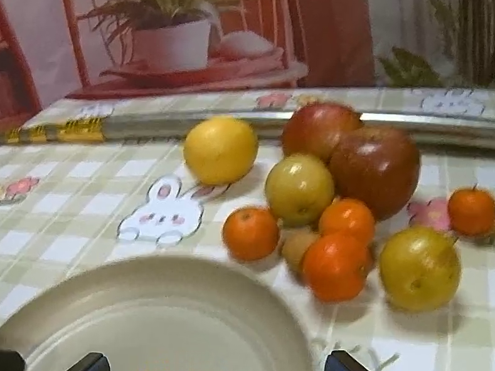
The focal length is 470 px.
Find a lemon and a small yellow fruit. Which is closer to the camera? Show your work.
Lemon: at (219, 146), depth ≈ 36.3 cm
Small yellow fruit: at (418, 262), depth ≈ 22.2 cm
Depths: 22.2 < 36.3
Answer: small yellow fruit
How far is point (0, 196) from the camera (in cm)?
48.0
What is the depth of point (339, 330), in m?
0.249
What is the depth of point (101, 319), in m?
0.283
